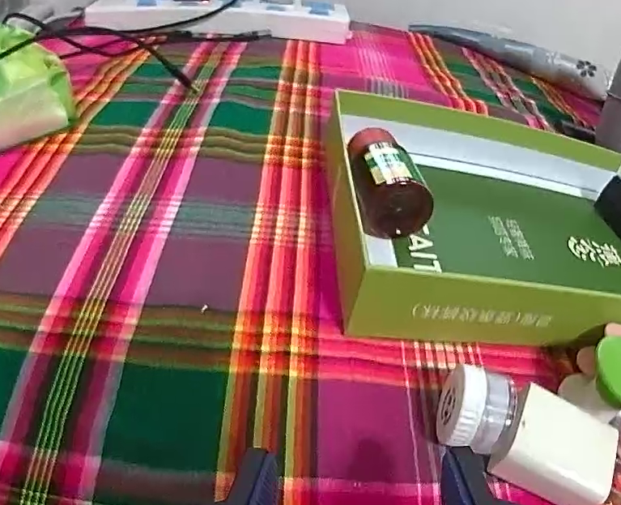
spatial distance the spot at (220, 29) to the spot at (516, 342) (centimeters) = 39
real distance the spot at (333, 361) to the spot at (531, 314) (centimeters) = 8
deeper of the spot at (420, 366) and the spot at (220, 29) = spot at (220, 29)
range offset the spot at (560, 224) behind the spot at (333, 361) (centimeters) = 9
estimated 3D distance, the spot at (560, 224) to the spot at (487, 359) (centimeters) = 13
